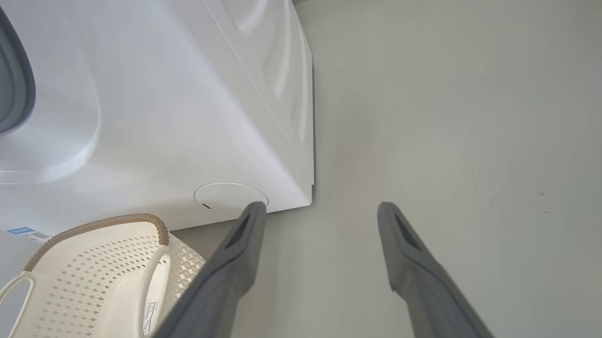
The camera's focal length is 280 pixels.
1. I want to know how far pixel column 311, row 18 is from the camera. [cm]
78.8 cm
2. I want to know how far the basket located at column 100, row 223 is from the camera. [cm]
41.1 cm
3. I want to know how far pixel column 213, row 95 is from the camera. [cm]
25.3 cm
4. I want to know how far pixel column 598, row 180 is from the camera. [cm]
30.8 cm
